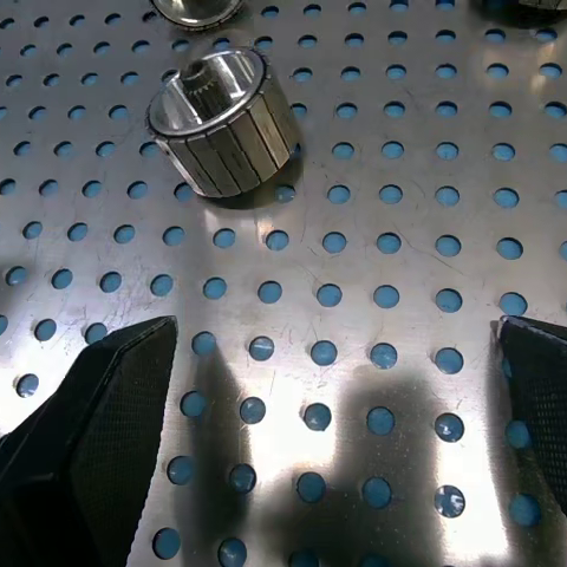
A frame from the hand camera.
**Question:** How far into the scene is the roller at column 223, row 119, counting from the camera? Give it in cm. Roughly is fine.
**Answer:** 11 cm

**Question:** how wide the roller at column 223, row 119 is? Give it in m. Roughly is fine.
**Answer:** 0.03 m

